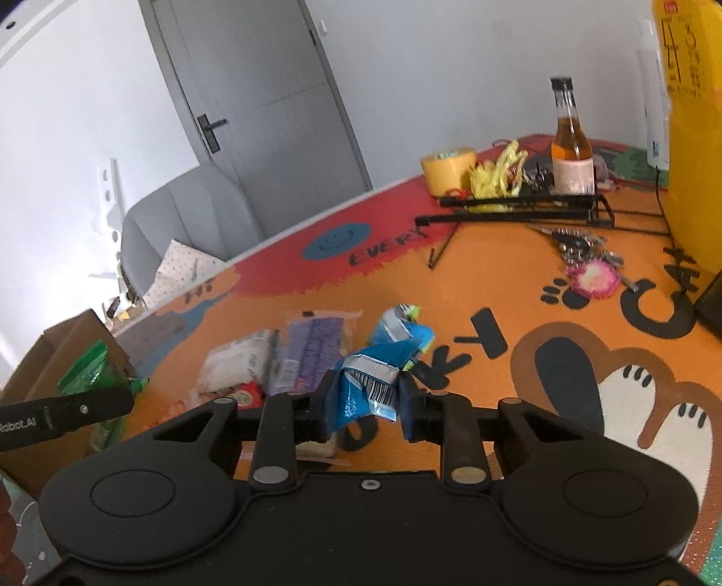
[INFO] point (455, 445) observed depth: 6.8 centimetres
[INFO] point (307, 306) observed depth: 32.3 centimetres
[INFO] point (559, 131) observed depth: 29.8 centimetres
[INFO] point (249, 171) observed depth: 169.9 centimetres
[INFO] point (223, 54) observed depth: 132.9 centimetres
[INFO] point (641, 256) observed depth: 22.2 centimetres
